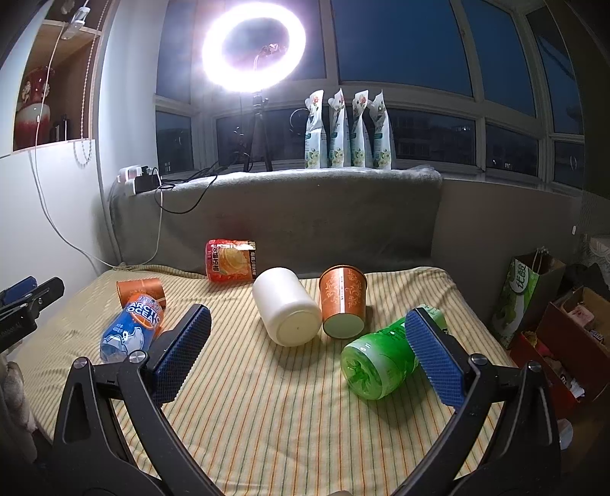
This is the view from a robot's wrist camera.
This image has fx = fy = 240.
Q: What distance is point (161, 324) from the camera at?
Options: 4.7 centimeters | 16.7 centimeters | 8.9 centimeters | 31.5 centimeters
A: 31.5 centimeters
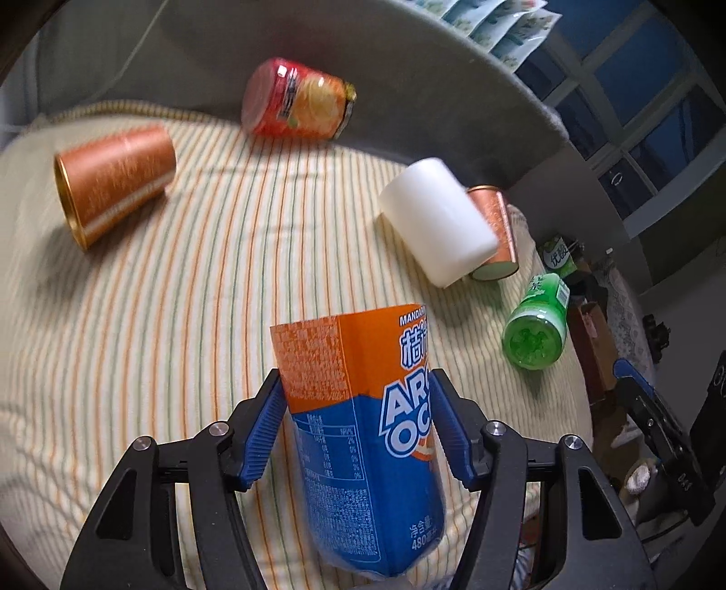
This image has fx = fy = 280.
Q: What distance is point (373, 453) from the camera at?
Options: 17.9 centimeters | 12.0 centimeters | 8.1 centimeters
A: 8.1 centimeters
